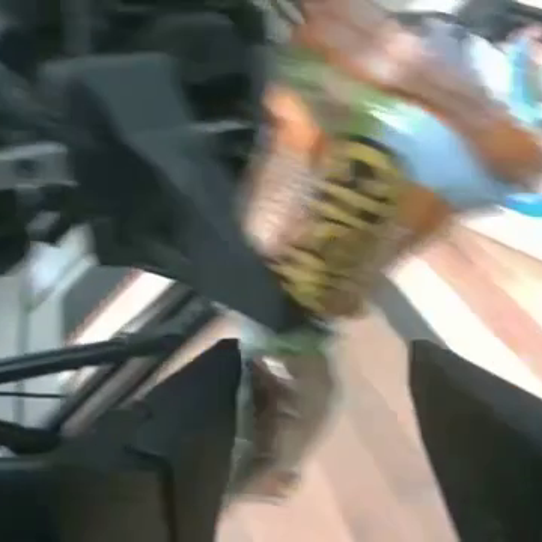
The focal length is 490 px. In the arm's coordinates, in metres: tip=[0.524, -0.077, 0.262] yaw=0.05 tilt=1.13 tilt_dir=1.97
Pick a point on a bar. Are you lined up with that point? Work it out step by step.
Bar: at (362, 196)
Spot straight below the gripper: (326, 357)
Offset right in the picture ~ 0.025 m
Offset up in the picture ~ 0.012 m
Picture right, in the arm's axes = (cos(yaw), sin(yaw)) = (cos(0.05), sin(0.05)) = (0.999, 0.050)
Picture up, in the arm's axes = (-sin(yaw), cos(yaw)) = (-0.050, 0.999)
Move = offset right * picture right + offset up * picture up = 0.025 * (0.999, 0.050) + 0.012 * (-0.050, 0.999) = (0.024, 0.013) m
New position = tip + move = (0.524, -0.077) + (0.024, 0.013) = (0.548, -0.064) m
Length of the move = sqrt(0.024**2 + 0.013**2) = 0.027 m
Lined up (within 0.02 m)? 0.027 >= 0.02, so no
